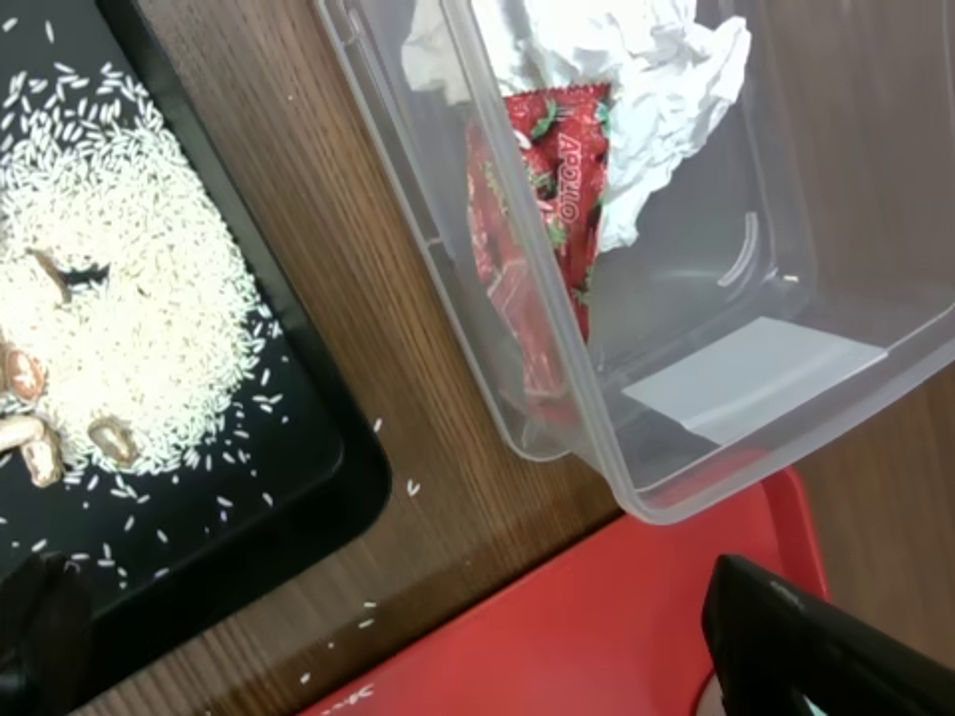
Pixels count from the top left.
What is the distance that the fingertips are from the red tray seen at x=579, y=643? 293 millimetres
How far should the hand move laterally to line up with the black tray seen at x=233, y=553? 70 millimetres to the left
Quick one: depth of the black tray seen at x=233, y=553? 274 millimetres
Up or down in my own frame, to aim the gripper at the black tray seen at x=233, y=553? down
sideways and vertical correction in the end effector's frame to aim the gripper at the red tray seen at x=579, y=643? 97 millimetres to the right, then 216 millimetres down
